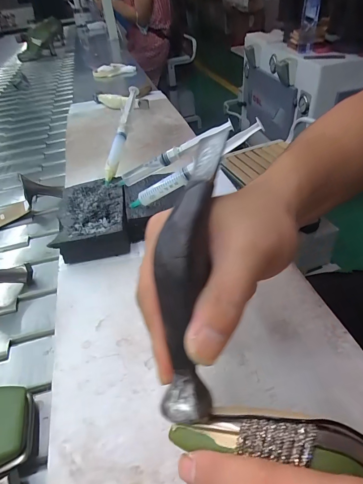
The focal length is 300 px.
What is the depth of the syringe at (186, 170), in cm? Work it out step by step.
Edge pixels: (132, 208), (262, 124)
Real size across the line of sight ~ 16.7 cm
Apparent size = sqrt((262 - 132)**2 + (208 - 124)**2) = 155 px
Depth = focal length * real size / apparent size = 300 * 16.7 / 155 = 32.3 cm
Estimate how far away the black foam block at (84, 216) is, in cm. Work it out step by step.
Edge pixels: (88, 182), (88, 261)
Real size across the line of sight ~ 10.0 cm
Apparent size = 261 - 182 = 79 px
Depth = focal length * real size / apparent size = 300 * 10.0 / 79 = 38.0 cm
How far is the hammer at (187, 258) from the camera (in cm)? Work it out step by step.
Edge pixels: (202, 140), (185, 423)
Real size across the line of sight ~ 15.7 cm
Apparent size = sqrt((202 - 185)**2 + (423 - 140)**2) = 284 px
Depth = focal length * real size / apparent size = 300 * 15.7 / 284 = 16.6 cm
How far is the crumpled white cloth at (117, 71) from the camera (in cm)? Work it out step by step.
Edge pixels: (92, 72), (136, 68)
Real size across the line of sight ~ 15.3 cm
Apparent size = sqrt((136 - 92)**2 + (72 - 68)**2) = 44 px
Depth = focal length * real size / apparent size = 300 * 15.3 / 44 = 104.3 cm
